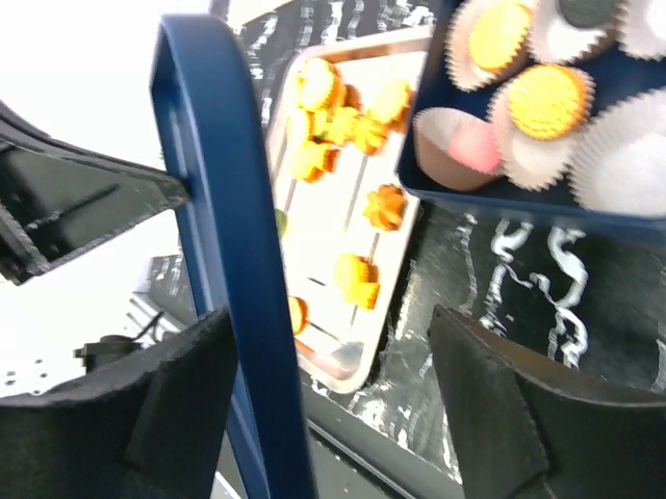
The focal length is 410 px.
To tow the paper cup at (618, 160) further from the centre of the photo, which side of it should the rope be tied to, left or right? Right
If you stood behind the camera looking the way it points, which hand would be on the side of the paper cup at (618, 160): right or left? Right
